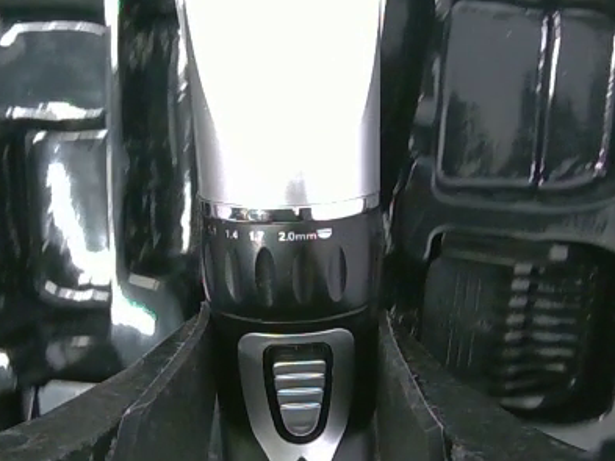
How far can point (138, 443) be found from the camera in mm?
74

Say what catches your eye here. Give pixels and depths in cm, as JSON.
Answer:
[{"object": "black-and-silver hair clipper", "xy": [287, 180], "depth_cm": 11.3}]

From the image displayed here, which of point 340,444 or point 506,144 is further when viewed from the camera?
point 506,144

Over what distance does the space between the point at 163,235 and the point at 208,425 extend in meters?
0.09

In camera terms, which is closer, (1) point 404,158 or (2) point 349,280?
(2) point 349,280

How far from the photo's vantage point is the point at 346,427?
3.16 inches

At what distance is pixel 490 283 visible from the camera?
0.16 metres

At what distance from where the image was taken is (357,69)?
0.11 meters

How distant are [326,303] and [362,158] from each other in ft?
0.10

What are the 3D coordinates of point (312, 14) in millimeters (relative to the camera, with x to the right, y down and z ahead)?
(1, -38, 109)

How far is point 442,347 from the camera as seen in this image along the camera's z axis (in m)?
0.17

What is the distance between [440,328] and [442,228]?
0.090 feet

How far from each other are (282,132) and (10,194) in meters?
0.12

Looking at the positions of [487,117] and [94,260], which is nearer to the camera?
[487,117]

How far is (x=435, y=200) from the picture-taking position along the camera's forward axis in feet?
0.52

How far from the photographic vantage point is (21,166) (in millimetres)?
190

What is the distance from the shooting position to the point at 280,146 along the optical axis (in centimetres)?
11.2

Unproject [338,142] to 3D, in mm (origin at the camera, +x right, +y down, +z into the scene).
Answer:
(6, -16, 113)
